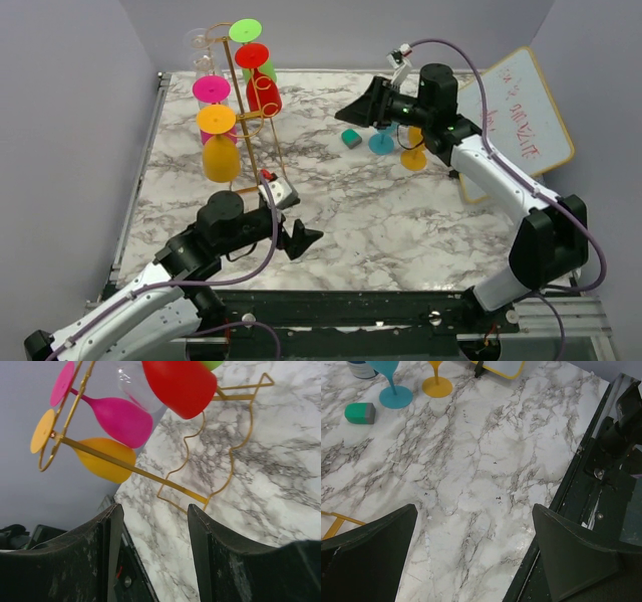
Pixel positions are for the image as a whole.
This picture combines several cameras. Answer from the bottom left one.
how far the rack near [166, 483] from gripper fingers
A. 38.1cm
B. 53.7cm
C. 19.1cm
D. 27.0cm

D

